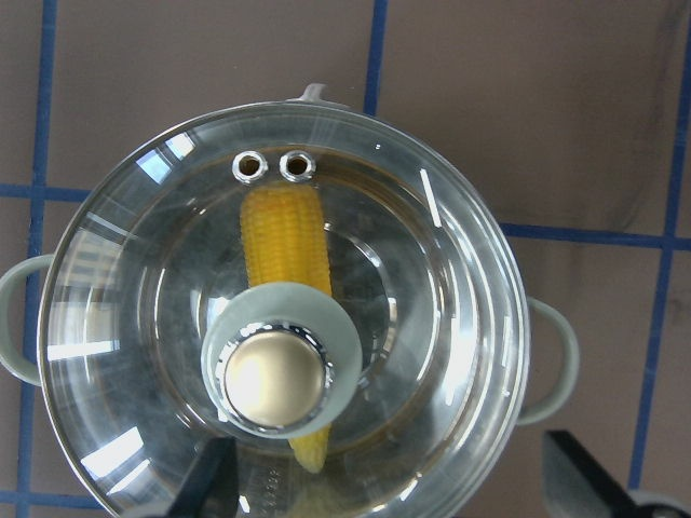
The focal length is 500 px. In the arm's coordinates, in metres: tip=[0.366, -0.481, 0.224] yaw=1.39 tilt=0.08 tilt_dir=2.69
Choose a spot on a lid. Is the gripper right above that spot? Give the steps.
Lid: at (253, 196)
Where the gripper would land: (361, 341)
Error right in the image ≈ -0.062 m
Error up in the image ≈ 0.094 m
Image right, in the arm's axes = (cos(yaw), sin(yaw)) = (cos(1.39), sin(1.39)) = (0.180, 0.984)
Image up, in the arm's axes = (-sin(yaw), cos(yaw)) = (-0.984, 0.180)
Move = error right · image right + error up · image up = -0.062 · (0.180, 0.984) + 0.094 · (-0.984, 0.180) = (-0.104, -0.044) m
New position = tip + move = (0.366, -0.481) + (-0.104, -0.044) = (0.262, -0.525) m
Distance to move = √((-0.104)² + (-0.044)²) = 0.113 m
Lined up (within 0.02 m)? 0.113 ≥ 0.02, so no
